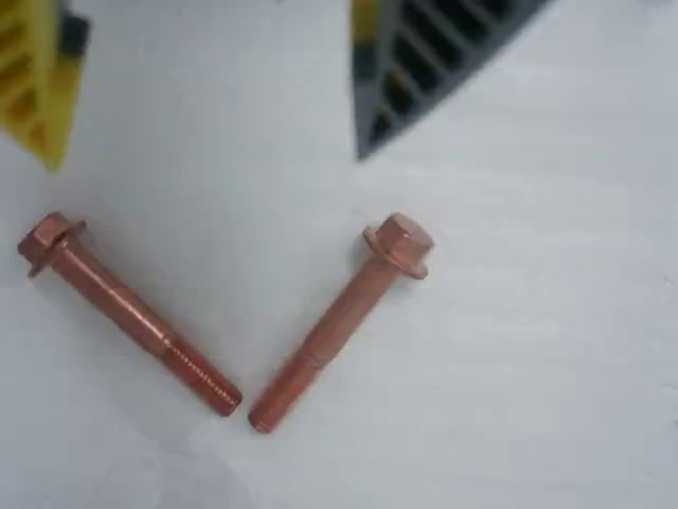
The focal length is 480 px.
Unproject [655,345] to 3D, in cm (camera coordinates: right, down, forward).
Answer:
(14.4, 4.2, 21.2)

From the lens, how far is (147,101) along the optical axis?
0.207 m

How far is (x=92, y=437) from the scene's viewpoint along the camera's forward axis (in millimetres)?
209

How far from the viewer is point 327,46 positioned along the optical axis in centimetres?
20.8

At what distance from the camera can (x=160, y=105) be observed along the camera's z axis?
0.208m

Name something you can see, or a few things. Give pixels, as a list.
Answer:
- bolts (339, 322)

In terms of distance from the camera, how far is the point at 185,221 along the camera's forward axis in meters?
0.214

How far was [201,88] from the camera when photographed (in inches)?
8.22

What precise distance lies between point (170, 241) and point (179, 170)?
0.032m

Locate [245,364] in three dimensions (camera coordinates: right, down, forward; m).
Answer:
(-0.037, 0.052, 0.216)

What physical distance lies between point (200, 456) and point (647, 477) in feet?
0.639

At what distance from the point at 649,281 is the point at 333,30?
0.176m

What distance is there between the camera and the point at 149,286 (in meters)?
0.214

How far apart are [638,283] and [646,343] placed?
26mm

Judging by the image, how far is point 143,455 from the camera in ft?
0.686
